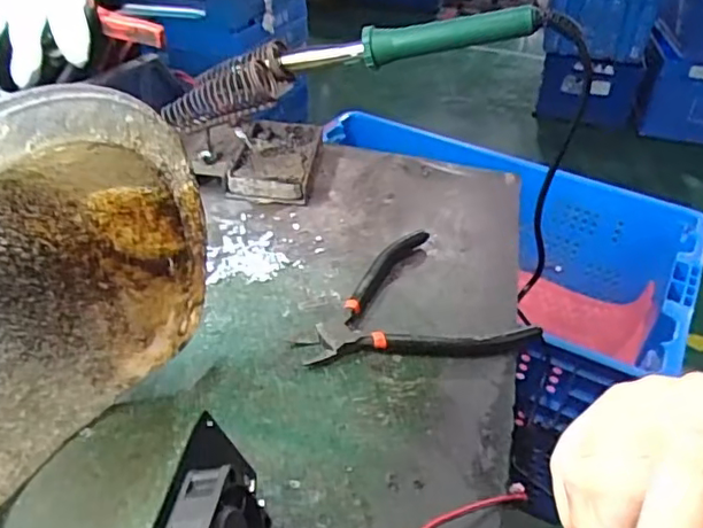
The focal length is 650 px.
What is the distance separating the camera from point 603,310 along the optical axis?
105.8cm

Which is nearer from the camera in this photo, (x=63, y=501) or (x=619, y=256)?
(x=63, y=501)

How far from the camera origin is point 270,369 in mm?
380

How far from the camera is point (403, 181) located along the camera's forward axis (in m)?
0.571

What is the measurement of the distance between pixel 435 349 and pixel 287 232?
16.3cm

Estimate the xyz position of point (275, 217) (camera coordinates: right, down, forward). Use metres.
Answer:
(-0.061, -0.037, 0.516)

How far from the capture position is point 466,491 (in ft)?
1.049

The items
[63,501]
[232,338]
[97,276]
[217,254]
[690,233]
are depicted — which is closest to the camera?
[63,501]

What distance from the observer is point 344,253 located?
48.2 centimetres

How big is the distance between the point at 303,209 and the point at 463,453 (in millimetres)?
256

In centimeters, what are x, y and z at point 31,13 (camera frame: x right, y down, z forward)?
(-24.6, -19.3, 50.2)

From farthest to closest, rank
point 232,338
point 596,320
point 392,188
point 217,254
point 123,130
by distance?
point 596,320
point 392,188
point 217,254
point 232,338
point 123,130

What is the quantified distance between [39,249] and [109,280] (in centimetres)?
3.7

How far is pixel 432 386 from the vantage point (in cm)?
37.9

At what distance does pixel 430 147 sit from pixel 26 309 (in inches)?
34.03

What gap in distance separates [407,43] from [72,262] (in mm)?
313

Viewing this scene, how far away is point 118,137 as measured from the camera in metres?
0.256

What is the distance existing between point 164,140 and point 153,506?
0.169 m

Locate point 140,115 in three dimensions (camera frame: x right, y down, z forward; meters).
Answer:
(-0.085, -0.060, 0.264)

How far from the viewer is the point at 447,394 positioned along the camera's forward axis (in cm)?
37.5

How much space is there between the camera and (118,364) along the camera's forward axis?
0.348 meters

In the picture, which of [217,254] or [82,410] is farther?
[217,254]

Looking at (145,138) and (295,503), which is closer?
(145,138)
